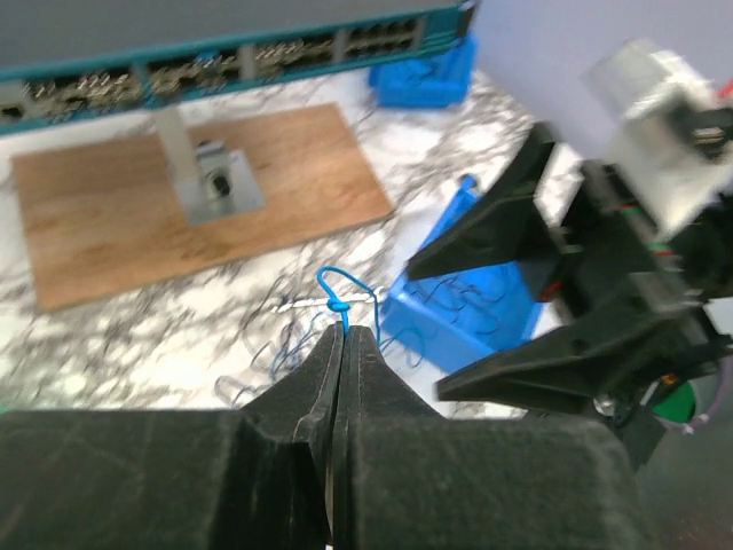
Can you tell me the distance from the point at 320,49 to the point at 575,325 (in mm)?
251

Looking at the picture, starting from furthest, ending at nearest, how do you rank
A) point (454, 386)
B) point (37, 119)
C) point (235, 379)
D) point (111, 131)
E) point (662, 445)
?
point (111, 131)
point (662, 445)
point (235, 379)
point (37, 119)
point (454, 386)

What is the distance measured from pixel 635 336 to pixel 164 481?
0.201 meters

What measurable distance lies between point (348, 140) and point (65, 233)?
0.392 meters

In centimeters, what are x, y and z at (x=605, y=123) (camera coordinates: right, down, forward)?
(40.0, -26.7, 75.5)

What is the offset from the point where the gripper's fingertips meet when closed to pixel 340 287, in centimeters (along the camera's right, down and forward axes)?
(-3.0, -1.0, 42.5)

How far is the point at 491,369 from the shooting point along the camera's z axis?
0.229m

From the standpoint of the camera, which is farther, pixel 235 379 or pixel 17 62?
pixel 235 379

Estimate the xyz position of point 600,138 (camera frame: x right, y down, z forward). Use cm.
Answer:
(40.3, -24.8, 77.5)

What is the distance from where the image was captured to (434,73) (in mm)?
803

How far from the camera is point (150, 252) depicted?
0.526 meters

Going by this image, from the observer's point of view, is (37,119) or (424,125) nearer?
(37,119)

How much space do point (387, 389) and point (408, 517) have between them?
0.198 ft

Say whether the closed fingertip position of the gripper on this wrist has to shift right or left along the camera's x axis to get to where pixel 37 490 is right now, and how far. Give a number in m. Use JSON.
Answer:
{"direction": "left", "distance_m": 0.016}

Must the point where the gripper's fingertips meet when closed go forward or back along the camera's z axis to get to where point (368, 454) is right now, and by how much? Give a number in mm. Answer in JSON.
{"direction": "back", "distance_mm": 116}

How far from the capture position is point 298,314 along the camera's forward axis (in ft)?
1.784

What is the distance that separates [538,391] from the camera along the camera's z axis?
241mm

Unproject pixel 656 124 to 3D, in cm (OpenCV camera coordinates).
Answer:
(11.3, -6.1, 17.5)

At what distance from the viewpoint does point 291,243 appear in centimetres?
57.7

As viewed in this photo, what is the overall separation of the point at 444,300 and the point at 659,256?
0.407 metres

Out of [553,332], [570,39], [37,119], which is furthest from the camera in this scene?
[570,39]

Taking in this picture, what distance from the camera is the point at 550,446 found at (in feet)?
0.107

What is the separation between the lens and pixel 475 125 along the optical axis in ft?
2.536

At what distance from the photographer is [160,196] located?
0.563m

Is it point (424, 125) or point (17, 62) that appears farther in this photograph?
point (424, 125)

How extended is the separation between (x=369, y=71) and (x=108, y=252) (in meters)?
0.520

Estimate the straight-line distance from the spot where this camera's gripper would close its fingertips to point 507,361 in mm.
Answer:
110
